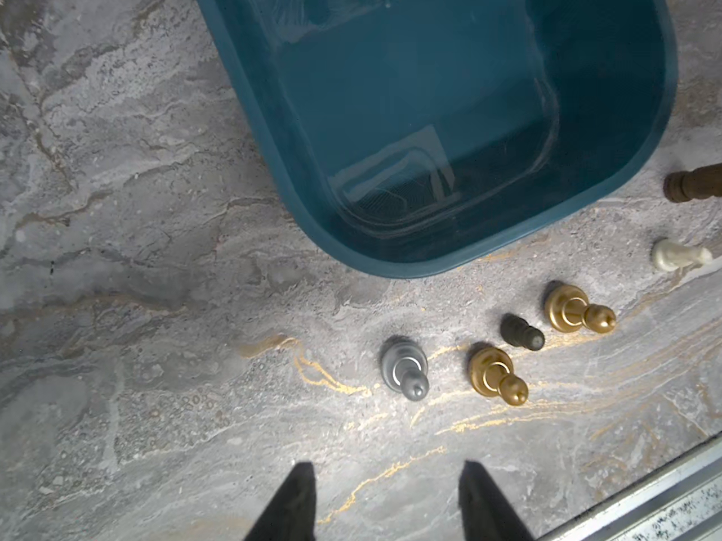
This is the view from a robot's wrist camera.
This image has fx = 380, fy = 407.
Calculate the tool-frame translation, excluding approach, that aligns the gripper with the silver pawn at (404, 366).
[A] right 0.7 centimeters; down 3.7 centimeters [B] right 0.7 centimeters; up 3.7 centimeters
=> A
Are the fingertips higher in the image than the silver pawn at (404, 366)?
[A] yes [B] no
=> B
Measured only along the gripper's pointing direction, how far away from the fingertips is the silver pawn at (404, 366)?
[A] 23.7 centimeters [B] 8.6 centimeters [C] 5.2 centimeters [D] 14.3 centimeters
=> B
